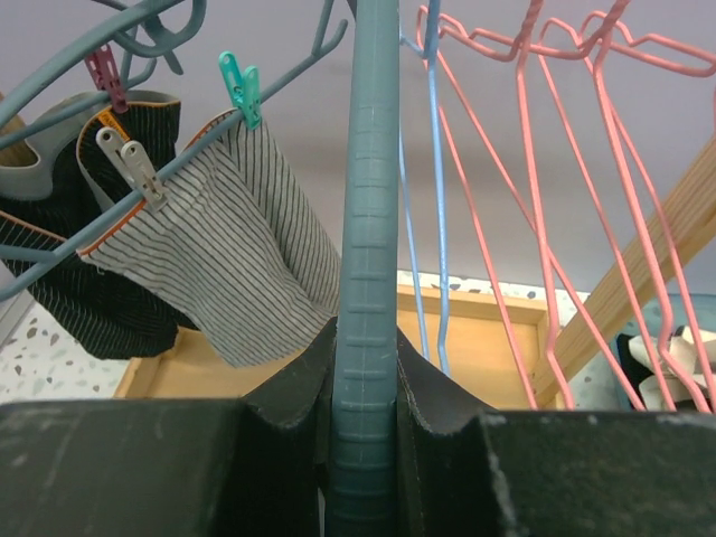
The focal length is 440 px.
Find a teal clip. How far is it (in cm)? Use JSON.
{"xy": [242, 84], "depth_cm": 29.7}
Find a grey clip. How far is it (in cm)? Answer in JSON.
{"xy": [129, 162], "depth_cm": 25.1}
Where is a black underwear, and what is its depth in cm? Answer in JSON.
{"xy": [66, 297], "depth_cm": 36.6}
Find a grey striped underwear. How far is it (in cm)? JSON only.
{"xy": [224, 246], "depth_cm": 34.0}
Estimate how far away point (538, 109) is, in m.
0.47
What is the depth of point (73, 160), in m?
0.36
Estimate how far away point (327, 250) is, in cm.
44.9
